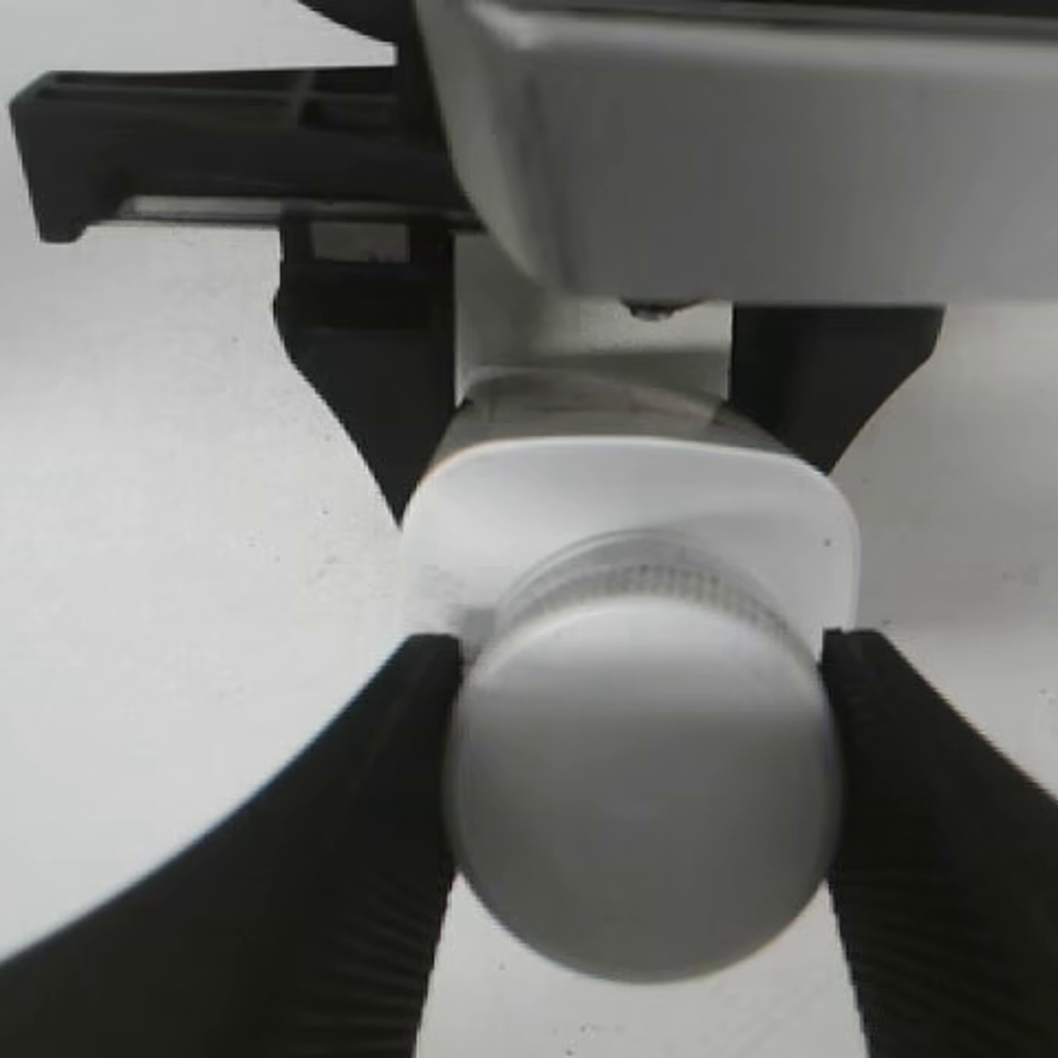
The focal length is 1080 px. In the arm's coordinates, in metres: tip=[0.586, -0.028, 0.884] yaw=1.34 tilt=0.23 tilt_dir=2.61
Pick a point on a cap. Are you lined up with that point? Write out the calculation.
Cap: at (646, 814)
Where the gripper would land: (645, 716)
Error right in the image ≈ -0.001 m
Error up in the image ≈ 0.002 m
Image right, in the arm's axes = (cos(yaw), sin(yaw)) = (cos(1.34), sin(1.34)) = (0.229, 0.973)
Image up, in the arm's axes = (-sin(yaw), cos(yaw)) = (-0.973, 0.229)
Move = error right × image right + error up × image up = -0.001 × (0.229, 0.973) + 0.002 × (-0.973, 0.229) = (-0.002, -0.001) m
Target = tip + move = (0.586, -0.028) + (-0.002, -0.001) = (0.584, -0.029) m
Distance to move = √((-0.002)² + (-0.001)²) = 0.002 m
Lined up (within 0.02 m)? 0.002 < 0.02, so yes
